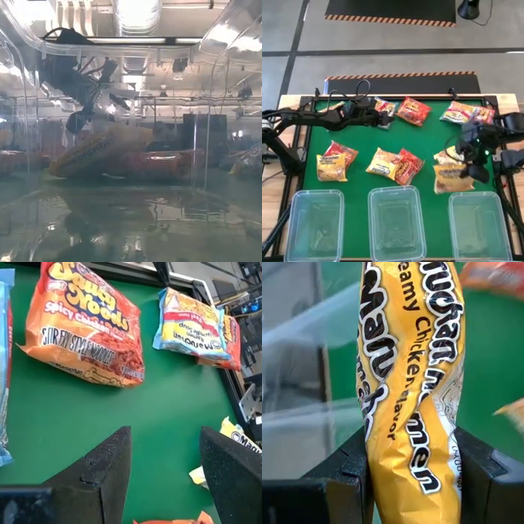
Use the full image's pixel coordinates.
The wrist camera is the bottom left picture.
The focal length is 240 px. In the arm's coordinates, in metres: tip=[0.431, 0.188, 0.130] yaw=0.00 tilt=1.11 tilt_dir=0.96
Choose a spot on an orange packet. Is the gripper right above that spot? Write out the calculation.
Orange packet: at (84, 324)
Where the gripper would land: (37, 468)
Offset right in the image ≈ -0.005 m, after correcting for the viewing angle (in raw pixels, the point is right of the landing spot)
Offset up in the image ≈ 0.116 m
Image right, in the arm's axes = (cos(yaw), sin(yaw)) = (cos(0.00), sin(0.00)) = (1.000, 0.000)
Image up, in the arm's axes = (-sin(yaw), cos(yaw)) = (0.000, 1.000)
Move = offset right × image right + offset up × image up = -0.005 × (1.000, 0.000) + 0.116 × (0.000, 1.000) = (-0.005, 0.116) m
Target = tip + move = (0.431, 0.188) + (-0.005, 0.116) = (0.426, 0.304) m
Distance to move = √((-0.005)² + 0.116²) = 0.116 m
Lined up (within 0.02 m)? 0.116 ≥ 0.02, so no
